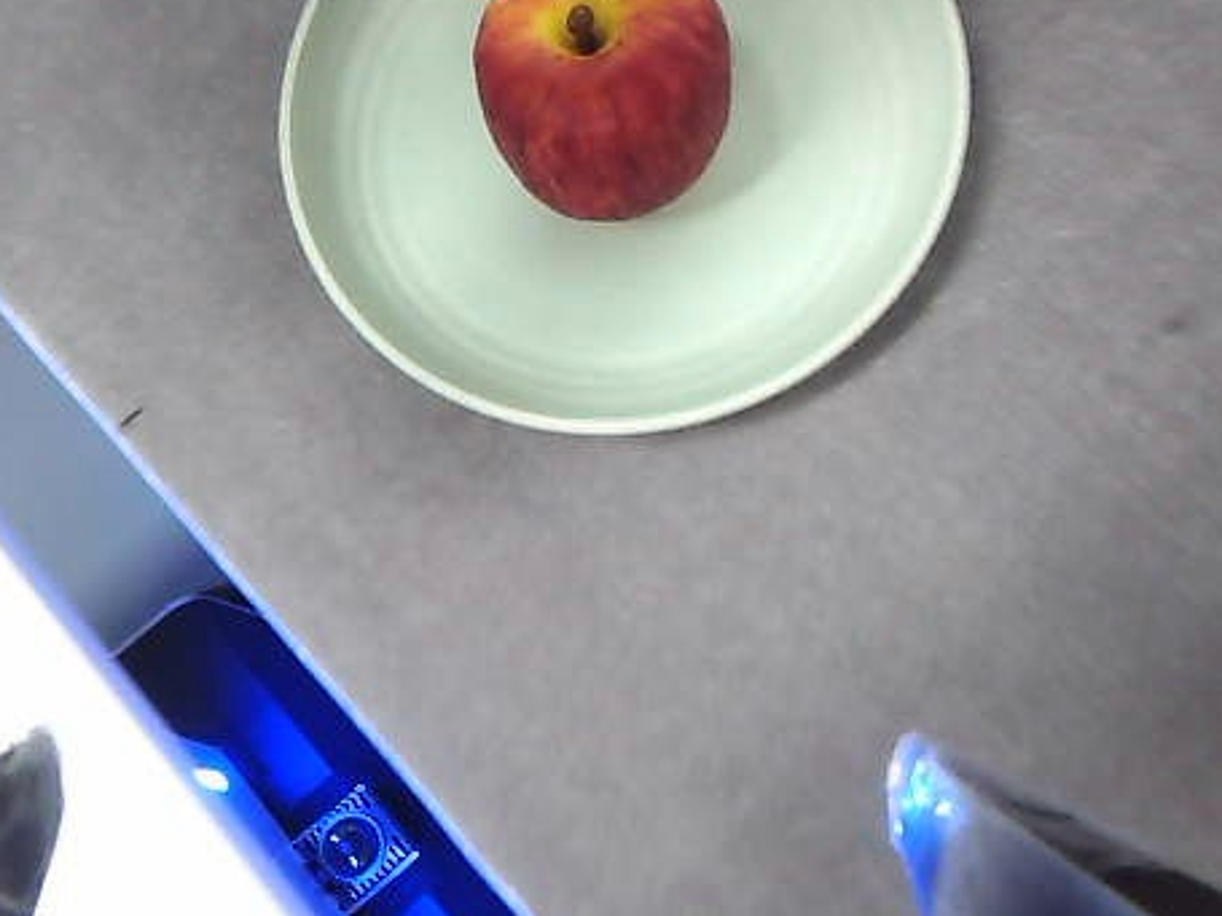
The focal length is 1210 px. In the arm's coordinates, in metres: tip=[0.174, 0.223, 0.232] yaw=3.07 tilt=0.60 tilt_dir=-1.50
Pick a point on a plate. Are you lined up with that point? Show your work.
Plate: at (788, 248)
Going straight down, the gripper lands at: (550, 791)
Gap right in the image ≈ 0.071 m
Gap up in the image ≈ 0.161 m
Image right, in the arm's axes = (cos(yaw), sin(yaw)) = (cos(3.07), sin(3.07)) = (-0.997, 0.072)
Image up, in the arm's axes = (-sin(yaw), cos(yaw)) = (-0.072, -0.997)
Move = gap right · image right + gap up · image up = 0.071 · (-0.997, 0.072) + 0.161 · (-0.072, -0.997) = (-0.082, -0.155) m
Target = tip + move = (0.174, 0.223) + (-0.082, -0.155) = (0.092, 0.068) m
Length of the move = √((-0.082)² + (-0.155)²) = 0.175 m
Lined up (within 0.02 m)? 0.175 ≥ 0.02, so no
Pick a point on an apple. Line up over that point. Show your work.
Apple: at (600, 73)
Going straight down, the gripper lands at: (550, 791)
Gap right in the image ≈ 0.014 m
Gap up in the image ≈ 0.178 m
Image right, in the arm's axes = (cos(yaw), sin(yaw)) = (cos(3.07), sin(3.07)) = (-0.997, 0.072)
Image up, in the arm's axes = (-sin(yaw), cos(yaw)) = (-0.072, -0.997)
Move = gap right · image right + gap up · image up = 0.014 · (-0.997, 0.072) + 0.178 · (-0.072, -0.997) = (-0.027, -0.176) m
Target = tip + move = (0.174, 0.223) + (-0.027, -0.176) = (0.147, 0.047) m
Length of the move = √((-0.027)² + (-0.176)²) = 0.178 m
Lined up before moving (within 0.02 m)? 0.178 ≥ 0.02, so no
